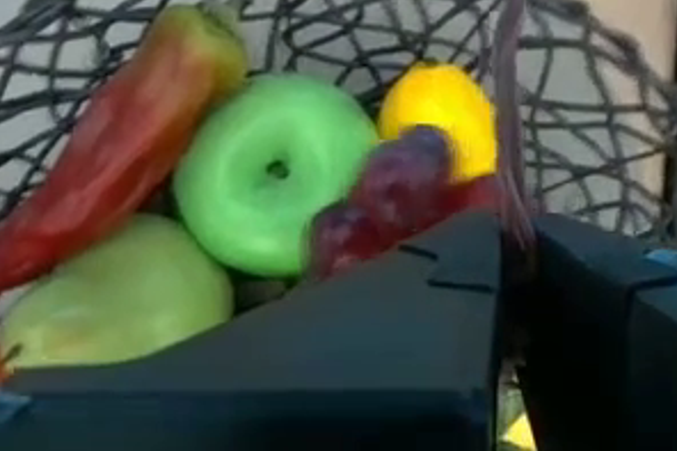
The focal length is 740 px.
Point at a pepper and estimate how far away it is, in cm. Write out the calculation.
Location: (184, 67)
Edge pixels: (71, 133), (148, 198)
Apparent span = sqrt((148 - 71)**2 + (198 - 133)**2) = 101 px
Physical span ~ 3.3 cm
Depth = focal length * physical span / apparent span = 740 * 3.3 / 101 = 24.2 cm
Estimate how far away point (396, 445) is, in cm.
4.0
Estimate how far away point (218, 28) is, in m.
0.253
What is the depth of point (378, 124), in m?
0.303
